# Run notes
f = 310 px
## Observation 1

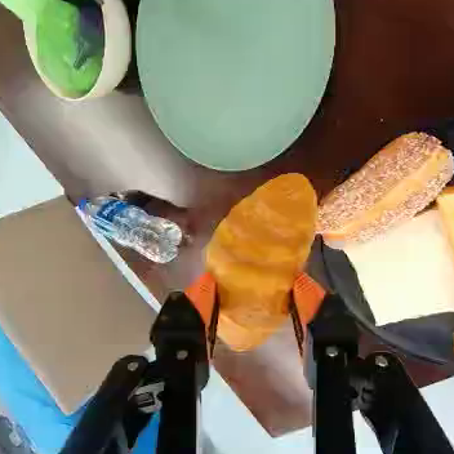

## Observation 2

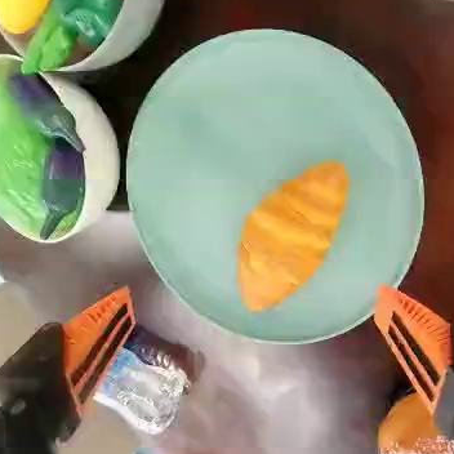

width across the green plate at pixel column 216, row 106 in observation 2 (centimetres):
25.2
